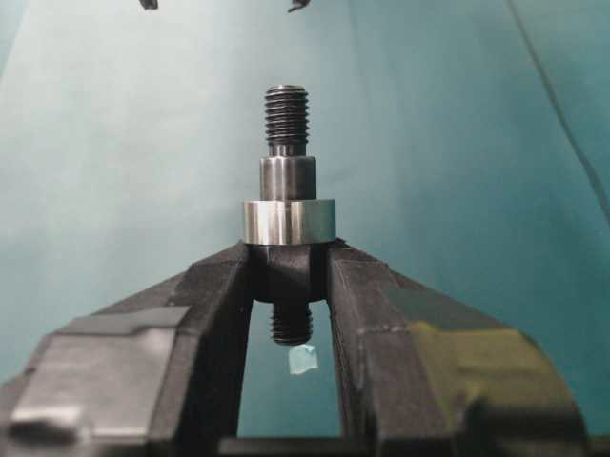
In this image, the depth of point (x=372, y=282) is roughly 11.6 centimetres.
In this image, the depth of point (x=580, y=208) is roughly 29.6 centimetres.
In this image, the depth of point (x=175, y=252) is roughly 30.1 centimetres.
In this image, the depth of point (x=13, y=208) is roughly 32.6 centimetres.
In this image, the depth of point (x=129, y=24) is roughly 41.4 centimetres.
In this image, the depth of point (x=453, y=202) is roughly 30.5 centimetres.
